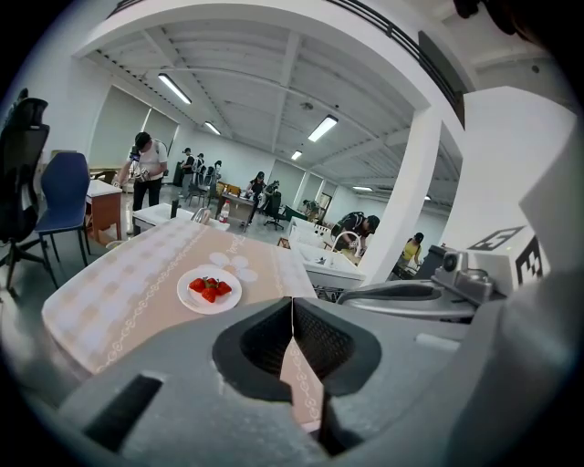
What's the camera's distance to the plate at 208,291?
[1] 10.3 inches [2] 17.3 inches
1
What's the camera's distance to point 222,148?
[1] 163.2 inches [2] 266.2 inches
1
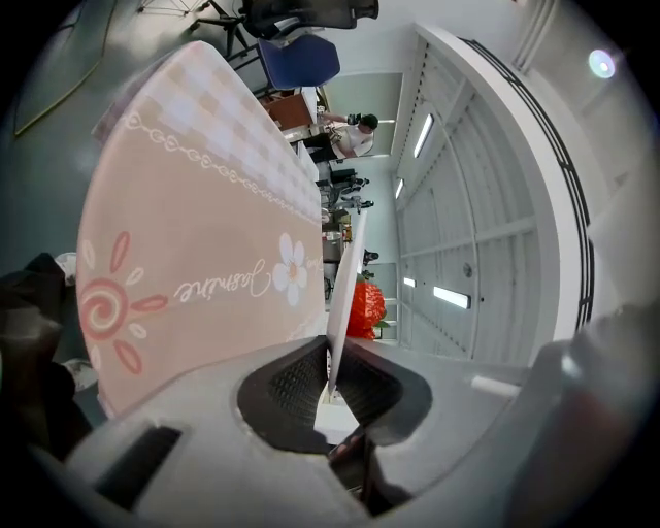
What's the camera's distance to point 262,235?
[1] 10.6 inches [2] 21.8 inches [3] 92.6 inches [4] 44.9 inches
1
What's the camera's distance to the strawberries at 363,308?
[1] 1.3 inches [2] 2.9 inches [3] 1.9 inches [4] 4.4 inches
4
